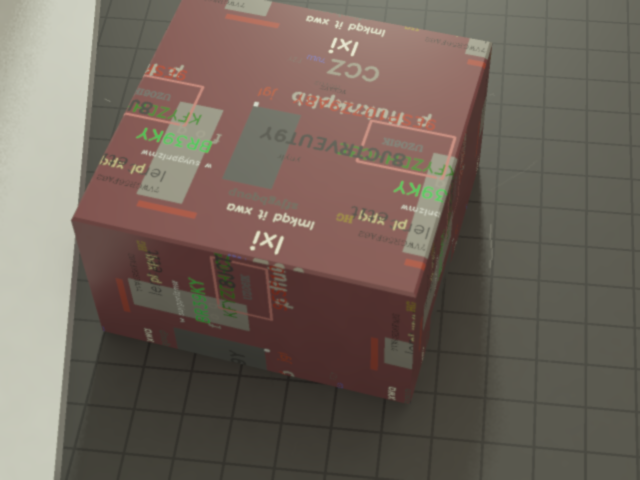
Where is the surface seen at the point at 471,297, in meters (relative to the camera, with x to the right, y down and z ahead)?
(0.046, 0.017, 0.406)

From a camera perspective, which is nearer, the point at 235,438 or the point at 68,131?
the point at 235,438

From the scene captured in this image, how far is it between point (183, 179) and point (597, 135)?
0.501 ft

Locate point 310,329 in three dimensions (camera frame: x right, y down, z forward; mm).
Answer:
(-3, 25, 367)

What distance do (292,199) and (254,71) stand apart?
4.9cm

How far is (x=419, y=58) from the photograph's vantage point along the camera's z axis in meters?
0.389

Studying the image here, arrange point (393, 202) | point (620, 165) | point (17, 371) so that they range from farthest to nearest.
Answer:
point (620, 165) → point (17, 371) → point (393, 202)

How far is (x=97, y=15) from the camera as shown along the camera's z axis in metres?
0.479

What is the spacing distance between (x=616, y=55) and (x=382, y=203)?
0.148 m

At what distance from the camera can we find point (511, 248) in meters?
0.417

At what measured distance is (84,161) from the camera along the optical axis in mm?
438

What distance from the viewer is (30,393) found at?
1.249 feet

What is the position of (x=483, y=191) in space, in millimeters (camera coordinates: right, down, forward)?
(53, -16, 431)

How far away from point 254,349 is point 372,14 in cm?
15.3

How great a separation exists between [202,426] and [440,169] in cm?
10.0

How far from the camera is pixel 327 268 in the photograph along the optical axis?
0.345 meters

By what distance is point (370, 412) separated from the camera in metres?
0.383

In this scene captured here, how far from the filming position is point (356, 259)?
34.7 centimetres

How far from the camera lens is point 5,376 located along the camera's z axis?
38.4 centimetres

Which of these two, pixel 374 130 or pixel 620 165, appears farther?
pixel 620 165

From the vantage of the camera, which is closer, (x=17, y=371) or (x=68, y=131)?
(x=17, y=371)

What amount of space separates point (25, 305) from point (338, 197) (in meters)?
0.106

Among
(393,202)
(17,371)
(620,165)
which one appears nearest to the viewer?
(393,202)
